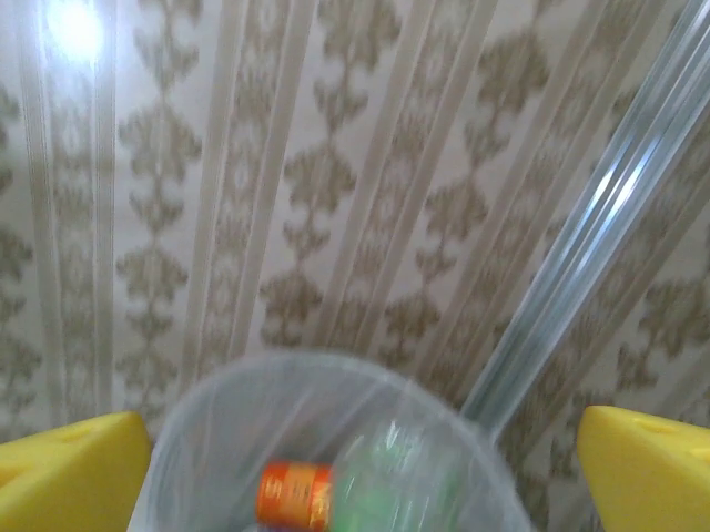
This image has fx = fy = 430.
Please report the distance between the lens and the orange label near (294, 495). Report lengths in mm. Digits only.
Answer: 407
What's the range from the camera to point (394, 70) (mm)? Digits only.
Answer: 364
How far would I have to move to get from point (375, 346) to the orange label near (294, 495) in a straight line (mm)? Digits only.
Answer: 185
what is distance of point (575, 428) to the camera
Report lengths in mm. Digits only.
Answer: 446
